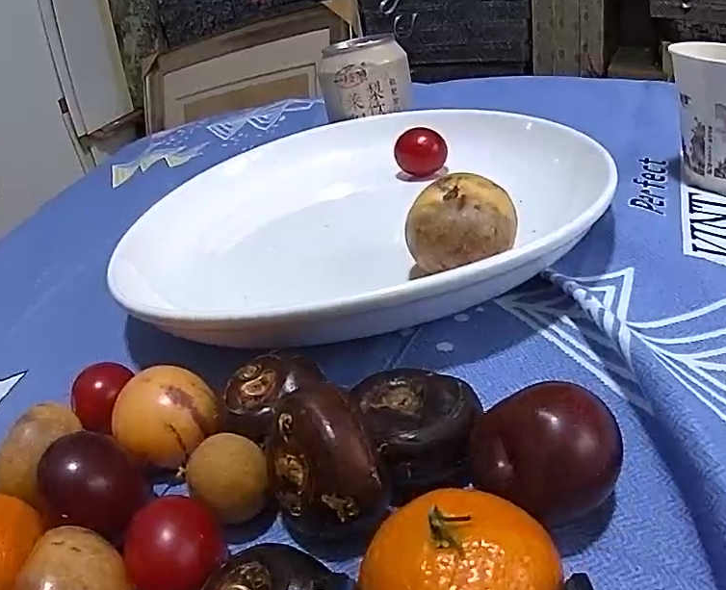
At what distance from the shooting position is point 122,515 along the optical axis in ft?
0.523

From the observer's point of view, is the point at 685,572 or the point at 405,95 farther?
the point at 405,95

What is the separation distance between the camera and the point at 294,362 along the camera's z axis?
0.198m

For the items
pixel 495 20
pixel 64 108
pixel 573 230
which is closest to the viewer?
pixel 573 230

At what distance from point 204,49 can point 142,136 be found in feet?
1.136

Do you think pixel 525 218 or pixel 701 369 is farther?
pixel 525 218

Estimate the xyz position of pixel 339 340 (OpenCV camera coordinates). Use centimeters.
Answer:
(-0.9, 1.6, 21.6)

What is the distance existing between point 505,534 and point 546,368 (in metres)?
0.104

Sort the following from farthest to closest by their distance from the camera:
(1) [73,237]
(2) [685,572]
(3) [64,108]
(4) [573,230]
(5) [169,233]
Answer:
(3) [64,108]
(1) [73,237]
(5) [169,233]
(4) [573,230]
(2) [685,572]

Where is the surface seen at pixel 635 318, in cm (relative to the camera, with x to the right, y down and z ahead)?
(10.3, 0.6, 21.0)

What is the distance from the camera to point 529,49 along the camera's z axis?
125.3 centimetres

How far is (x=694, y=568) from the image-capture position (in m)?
0.121

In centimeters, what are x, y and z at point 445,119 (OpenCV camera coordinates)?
(5.1, -11.9, 38.6)

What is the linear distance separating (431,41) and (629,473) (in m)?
1.356

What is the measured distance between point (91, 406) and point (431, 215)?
0.491 feet

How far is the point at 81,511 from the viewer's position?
0.154 meters

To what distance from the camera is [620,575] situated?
12.6 cm

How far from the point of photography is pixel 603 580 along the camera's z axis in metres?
0.126

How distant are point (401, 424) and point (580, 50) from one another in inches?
51.05

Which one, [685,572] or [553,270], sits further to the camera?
[553,270]

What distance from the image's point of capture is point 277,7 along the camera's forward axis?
4.782 ft

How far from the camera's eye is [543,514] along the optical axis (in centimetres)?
13.1

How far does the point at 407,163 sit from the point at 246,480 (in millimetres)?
241
